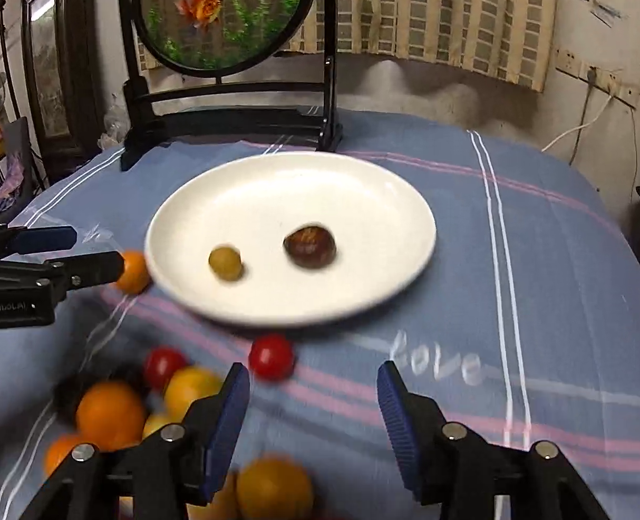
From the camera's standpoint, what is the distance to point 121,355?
204 millimetres

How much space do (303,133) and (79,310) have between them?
1.203 ft

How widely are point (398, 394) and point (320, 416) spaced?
98 mm

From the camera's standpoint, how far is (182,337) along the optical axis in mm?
217

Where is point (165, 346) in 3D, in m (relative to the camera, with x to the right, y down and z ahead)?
(-0.113, 0.061, 0.211)

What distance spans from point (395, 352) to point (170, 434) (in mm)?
166

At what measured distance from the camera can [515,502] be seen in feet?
0.18

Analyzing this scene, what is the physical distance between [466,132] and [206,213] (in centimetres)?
45.2

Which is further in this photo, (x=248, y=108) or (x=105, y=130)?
(x=105, y=130)

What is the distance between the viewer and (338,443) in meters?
0.16

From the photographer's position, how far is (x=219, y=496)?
11.3cm

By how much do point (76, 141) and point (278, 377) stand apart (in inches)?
64.75

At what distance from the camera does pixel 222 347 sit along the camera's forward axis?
213 mm

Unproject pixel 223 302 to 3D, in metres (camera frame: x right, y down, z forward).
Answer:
(-0.073, 0.031, 0.237)

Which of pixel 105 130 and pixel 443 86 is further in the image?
pixel 105 130

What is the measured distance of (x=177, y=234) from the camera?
290mm

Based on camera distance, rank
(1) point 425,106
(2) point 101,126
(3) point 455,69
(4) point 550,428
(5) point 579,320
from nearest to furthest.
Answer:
(4) point 550,428 → (5) point 579,320 → (3) point 455,69 → (1) point 425,106 → (2) point 101,126

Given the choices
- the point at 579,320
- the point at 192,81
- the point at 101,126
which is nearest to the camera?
the point at 579,320

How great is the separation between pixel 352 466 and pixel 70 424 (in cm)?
19.5

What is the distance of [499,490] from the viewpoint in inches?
2.27

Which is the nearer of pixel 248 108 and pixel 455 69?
pixel 248 108

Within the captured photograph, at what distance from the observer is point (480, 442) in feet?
0.22

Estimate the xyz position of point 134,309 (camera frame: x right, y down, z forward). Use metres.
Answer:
(-0.155, 0.038, 0.237)
